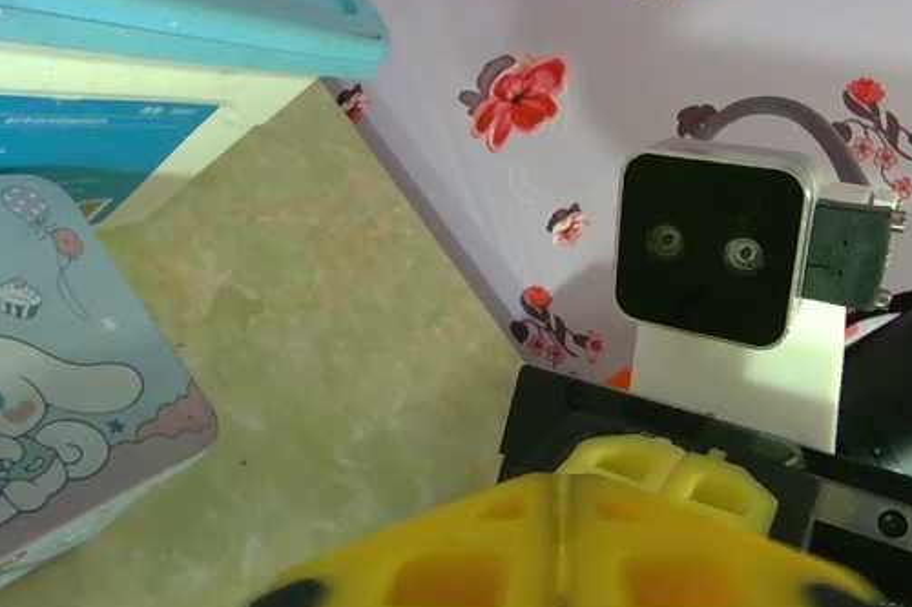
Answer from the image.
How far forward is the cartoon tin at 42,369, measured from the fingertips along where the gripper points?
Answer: 11.2 cm more.
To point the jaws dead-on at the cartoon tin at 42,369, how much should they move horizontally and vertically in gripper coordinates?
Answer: It's 17.2 cm left and 8.0 cm down.
